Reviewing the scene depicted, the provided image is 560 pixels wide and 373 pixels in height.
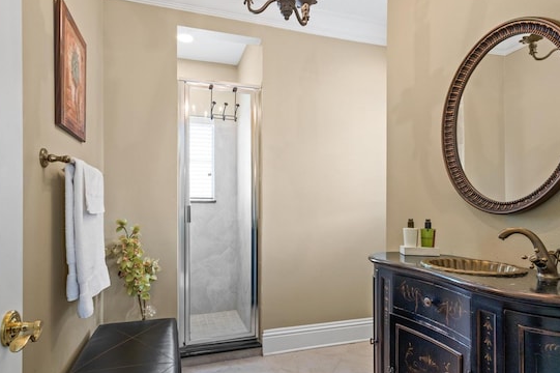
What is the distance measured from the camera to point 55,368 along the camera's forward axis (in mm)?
1289

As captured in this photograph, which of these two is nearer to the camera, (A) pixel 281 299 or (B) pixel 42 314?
(B) pixel 42 314

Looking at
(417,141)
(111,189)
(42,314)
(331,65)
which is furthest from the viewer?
(331,65)

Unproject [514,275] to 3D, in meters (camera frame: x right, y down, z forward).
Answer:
(0.85, 0.32, 1.17)

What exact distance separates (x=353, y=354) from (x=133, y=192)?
225 centimetres

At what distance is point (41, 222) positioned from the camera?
47.3 inches

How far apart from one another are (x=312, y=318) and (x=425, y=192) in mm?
1597

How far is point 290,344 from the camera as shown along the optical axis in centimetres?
267

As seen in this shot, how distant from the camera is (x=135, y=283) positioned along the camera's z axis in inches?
84.9

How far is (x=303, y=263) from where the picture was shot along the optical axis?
9.20ft

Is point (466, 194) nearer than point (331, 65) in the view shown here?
Yes

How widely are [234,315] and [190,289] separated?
1.59ft

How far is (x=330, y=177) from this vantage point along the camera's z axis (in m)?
2.93

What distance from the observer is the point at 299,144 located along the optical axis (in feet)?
9.28

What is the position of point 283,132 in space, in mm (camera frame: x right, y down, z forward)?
(22, -467, 2775)

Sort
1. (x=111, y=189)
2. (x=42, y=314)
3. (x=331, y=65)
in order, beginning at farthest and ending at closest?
(x=331, y=65) > (x=111, y=189) > (x=42, y=314)

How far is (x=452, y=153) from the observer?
5.34ft

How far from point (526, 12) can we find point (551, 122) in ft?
1.53

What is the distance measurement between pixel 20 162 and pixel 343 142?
257 centimetres

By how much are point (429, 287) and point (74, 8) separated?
214 centimetres

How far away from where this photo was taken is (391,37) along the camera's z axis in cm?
209

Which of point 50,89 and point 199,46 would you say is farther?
point 199,46

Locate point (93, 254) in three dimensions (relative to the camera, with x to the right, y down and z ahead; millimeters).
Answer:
(-894, 326, 1467)
